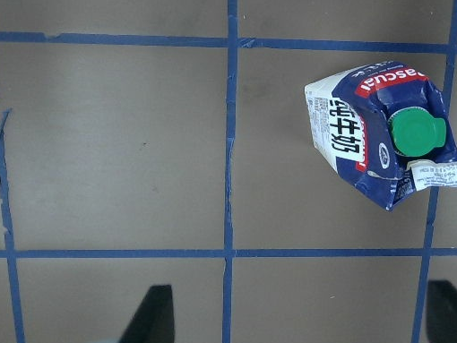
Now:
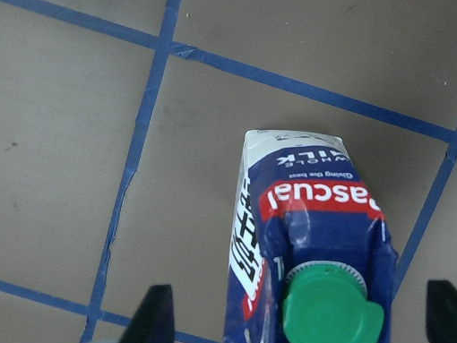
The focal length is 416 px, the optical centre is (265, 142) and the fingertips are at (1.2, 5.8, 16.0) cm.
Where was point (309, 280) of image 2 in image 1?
[402, 117]
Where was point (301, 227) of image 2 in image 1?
[387, 95]
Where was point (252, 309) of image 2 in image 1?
[365, 164]
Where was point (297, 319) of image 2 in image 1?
[402, 137]
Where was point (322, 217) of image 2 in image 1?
[396, 87]
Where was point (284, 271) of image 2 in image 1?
[386, 119]
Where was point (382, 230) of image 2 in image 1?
[429, 85]
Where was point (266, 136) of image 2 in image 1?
[325, 80]
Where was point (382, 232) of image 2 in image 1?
[430, 85]
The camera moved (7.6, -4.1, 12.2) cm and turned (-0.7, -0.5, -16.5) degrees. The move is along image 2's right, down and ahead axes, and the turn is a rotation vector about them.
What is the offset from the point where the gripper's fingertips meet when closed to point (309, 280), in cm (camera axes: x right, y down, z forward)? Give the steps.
Match in image 1: (402, 117)
Lens distortion: small
With the camera's turn undone = (402, 117) rotated by (0.7, 0.5, 16.5) degrees = (408, 152)
Disparity in y = 152 - 280 = -128 px
Pixels from centre = 152 - 142 = 10 px
Depth = (focal length * move down - pixels from centre * move ahead) / disparity = (416 * (-4.1) - 10 * 12.2) / (-128) = (-1705.6 - 122) / (-128) = -1827.6 / (-128) = 14.3 cm
Right of the camera = (x - centre x) * depth / focal length = (309 - 265) * 14.3 / 416 = 1.5 cm
Down from the camera = (y - centre y) * depth / focal length = (280 - 142) * 14.3 / 416 = 4.7 cm
From the fingertips = (right, down, depth) - fingertips = (1.5, 4.7, 14.3) - (1.2, 5.8, 16.0) = (0.3, -1.1, -1.7) cm
If I closed now, would that point be between the fingertips? maybe
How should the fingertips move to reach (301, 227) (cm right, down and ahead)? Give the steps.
Match in image 1: (387, 95)
Lens distortion: small
With the camera's turn undone = (387, 95) rotated by (0.7, 0.5, 16.5) degrees = (400, 127)
Disparity in y = 127 - 227 = -100 px
Pixels from centre = 127 - 142 = -15 px
Depth = (focal length * move down - pixels from centre * move ahead) / disparity = (416 * (-4.1) - (-15) * 12.2) / (-100) = (-1705.6 - (-183)) / (-100) = -1522.6 / (-100) = 15.2 cm
Right of the camera = (x - centre x) * depth / focal length = (301 - 265) * 15.2 / 416 = 1.3 cm
Down from the camera = (y - centre y) * depth / focal length = (227 - 142) * 15.2 / 416 = 3.1 cm
From the fingertips = (right, down, depth) - fingertips = (1.3, 3.1, 15.2) - (1.2, 5.8, 16.0) = (0.1, -2.7, -0.8) cm
If I closed now, would that point be between the fingertips? no
